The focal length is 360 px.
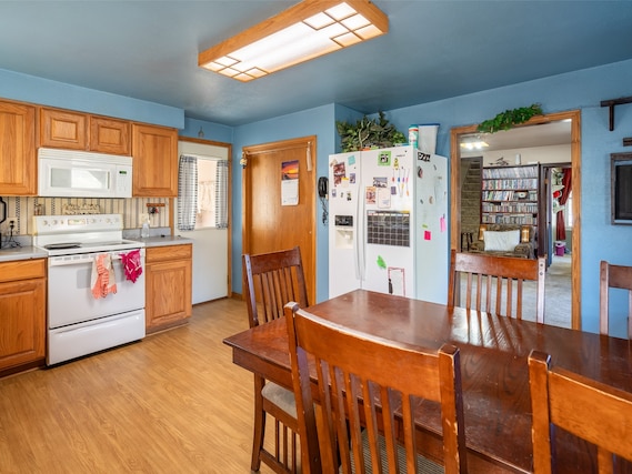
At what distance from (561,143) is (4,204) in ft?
28.5

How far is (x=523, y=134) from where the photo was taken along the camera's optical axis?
20.3 feet

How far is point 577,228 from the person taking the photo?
9.57 feet

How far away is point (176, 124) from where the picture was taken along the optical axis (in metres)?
3.87

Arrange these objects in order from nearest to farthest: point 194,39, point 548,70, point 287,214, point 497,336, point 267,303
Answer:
point 497,336 < point 267,303 < point 194,39 < point 548,70 < point 287,214

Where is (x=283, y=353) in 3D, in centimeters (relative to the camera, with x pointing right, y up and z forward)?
(-11, -41, 126)

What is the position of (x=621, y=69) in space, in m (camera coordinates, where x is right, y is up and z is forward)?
(2.23, 1.23, 2.73)

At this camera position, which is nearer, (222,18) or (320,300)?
(222,18)

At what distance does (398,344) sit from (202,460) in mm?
1696

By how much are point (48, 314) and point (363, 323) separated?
264 cm

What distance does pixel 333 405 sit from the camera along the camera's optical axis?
33.3 inches

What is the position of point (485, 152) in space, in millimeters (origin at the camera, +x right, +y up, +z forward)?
(3817, 1899, 8266)

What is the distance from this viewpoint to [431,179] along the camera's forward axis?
3.23m

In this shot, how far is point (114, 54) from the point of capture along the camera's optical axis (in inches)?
97.8

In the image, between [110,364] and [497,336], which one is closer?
[497,336]

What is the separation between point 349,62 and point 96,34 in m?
1.68

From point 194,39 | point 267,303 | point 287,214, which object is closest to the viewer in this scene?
point 267,303

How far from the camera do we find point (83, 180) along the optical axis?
3.20m

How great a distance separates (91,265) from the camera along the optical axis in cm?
297

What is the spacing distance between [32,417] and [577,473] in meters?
2.74

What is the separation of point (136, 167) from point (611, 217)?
413cm

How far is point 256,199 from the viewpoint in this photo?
15.4 feet

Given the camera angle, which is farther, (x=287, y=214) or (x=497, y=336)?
(x=287, y=214)
